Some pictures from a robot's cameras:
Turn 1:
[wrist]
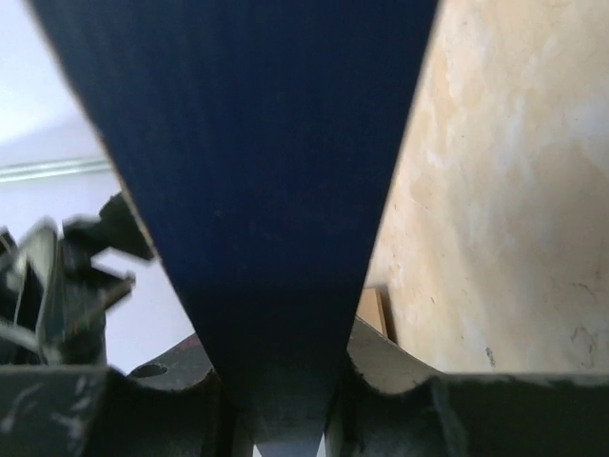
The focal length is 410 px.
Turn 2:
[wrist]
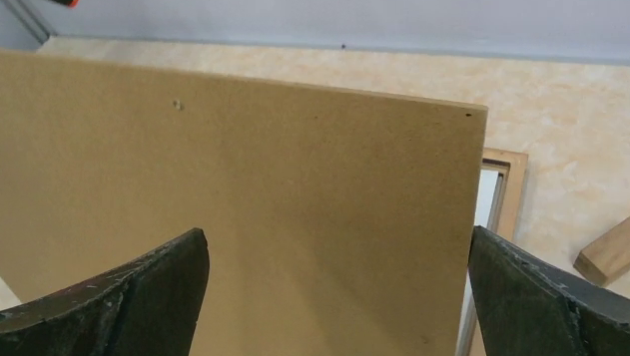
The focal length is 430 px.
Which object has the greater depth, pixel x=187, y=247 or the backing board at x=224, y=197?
My answer is the backing board at x=224, y=197.
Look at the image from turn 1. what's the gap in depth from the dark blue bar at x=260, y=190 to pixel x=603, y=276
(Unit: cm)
Pixel x=603, y=276 is 4.1 cm farther back.
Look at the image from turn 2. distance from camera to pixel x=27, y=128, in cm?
It's 22.2 cm away.
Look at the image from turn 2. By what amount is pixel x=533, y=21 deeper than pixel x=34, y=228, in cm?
Estimated 24.3 cm.
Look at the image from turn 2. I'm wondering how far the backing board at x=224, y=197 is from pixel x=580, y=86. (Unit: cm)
Around 48.2 cm, point to point.
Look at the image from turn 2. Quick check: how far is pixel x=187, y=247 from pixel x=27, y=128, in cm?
It comes to 14.6 cm.
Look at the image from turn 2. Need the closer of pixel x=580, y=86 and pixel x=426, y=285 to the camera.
It looks like pixel x=426, y=285 is nearer.
